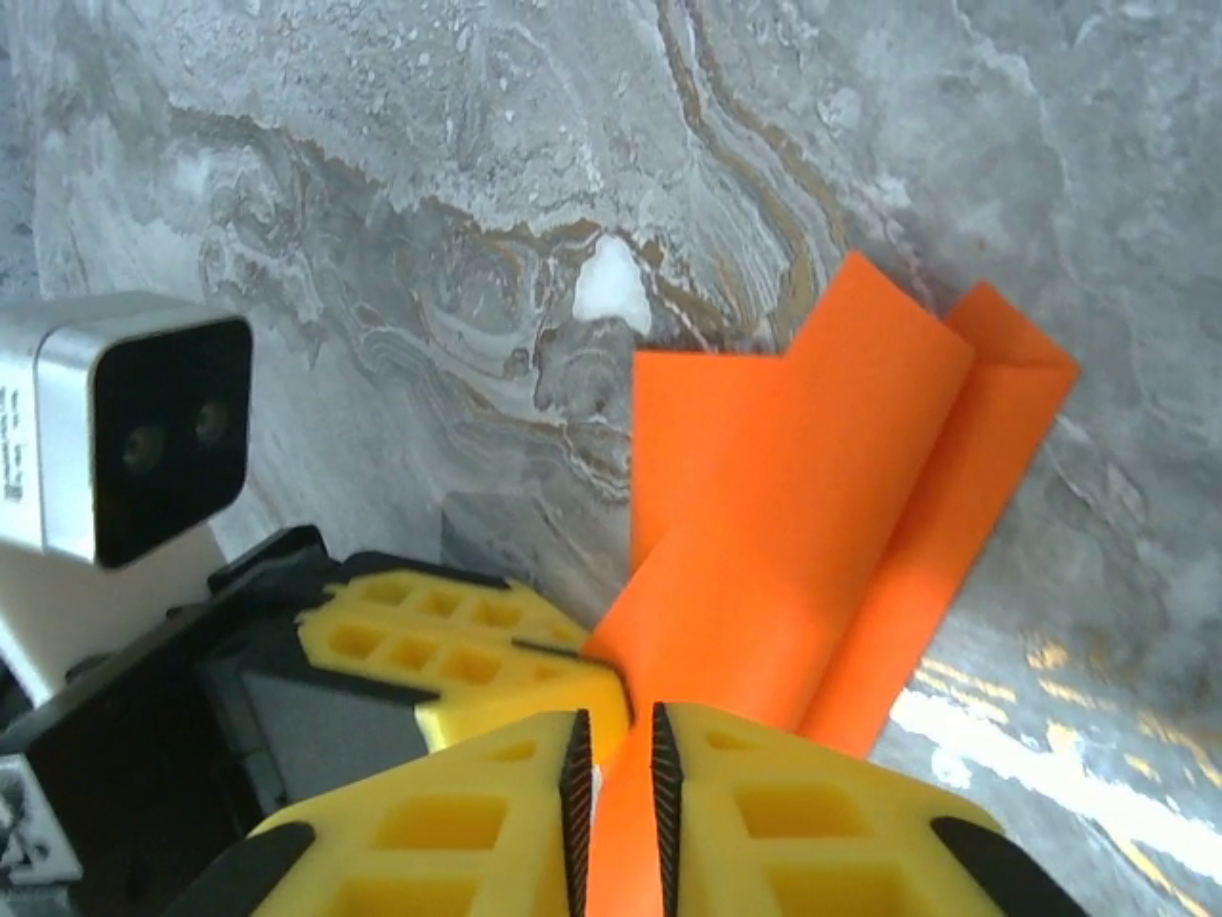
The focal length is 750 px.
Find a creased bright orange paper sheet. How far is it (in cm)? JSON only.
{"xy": [825, 486], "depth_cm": 11.0}
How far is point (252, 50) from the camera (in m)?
0.238
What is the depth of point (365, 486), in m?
0.229
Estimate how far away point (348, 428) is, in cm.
23.1
